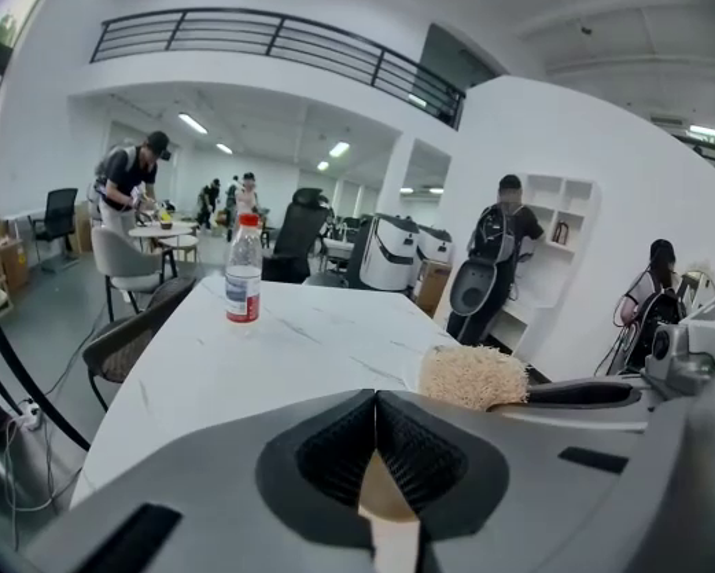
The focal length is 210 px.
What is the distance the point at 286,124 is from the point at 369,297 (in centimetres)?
426.5

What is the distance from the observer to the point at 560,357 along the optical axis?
1.312m

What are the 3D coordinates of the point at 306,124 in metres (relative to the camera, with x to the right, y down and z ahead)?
(-0.957, -2.925, 3.165)

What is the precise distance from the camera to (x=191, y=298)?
0.431 metres

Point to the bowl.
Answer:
[386, 498]

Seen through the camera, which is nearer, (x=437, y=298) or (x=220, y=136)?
(x=437, y=298)

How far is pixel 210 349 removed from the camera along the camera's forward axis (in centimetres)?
31.2

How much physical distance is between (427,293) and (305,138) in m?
4.059

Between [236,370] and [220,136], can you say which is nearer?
[236,370]

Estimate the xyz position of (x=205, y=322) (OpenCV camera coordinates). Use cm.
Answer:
(-31.2, 7.2, 37.2)

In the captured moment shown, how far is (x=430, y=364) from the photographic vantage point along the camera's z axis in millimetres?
126

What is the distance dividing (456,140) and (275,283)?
147.66 inches

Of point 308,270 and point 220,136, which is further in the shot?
point 220,136

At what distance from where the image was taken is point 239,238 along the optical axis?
0.314 metres

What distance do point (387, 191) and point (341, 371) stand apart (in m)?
3.068

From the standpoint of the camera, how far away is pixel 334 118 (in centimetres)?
279.8

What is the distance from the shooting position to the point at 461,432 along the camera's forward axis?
5.4 cm

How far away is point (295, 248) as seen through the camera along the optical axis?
63.99 inches
